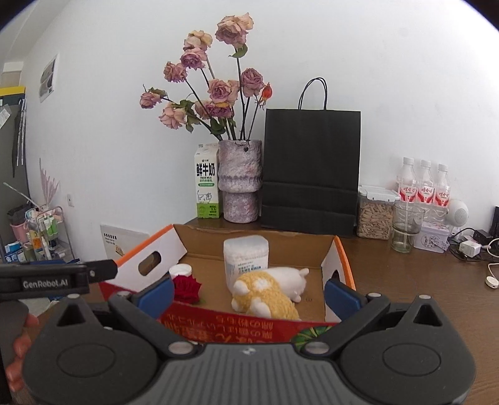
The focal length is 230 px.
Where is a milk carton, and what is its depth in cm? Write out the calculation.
Position in the image: (206, 181)
Opposite edges: (206, 143), (208, 218)
Apparent span = sqrt((208 - 206)**2 + (218 - 143)**2) = 75 px
True span ~ 23.8 cm
Depth = focal length * true span / apparent span = 230 * 23.8 / 75 = 73.0 cm
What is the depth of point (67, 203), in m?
1.27
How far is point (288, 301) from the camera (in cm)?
27.3
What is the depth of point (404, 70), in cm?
46.1
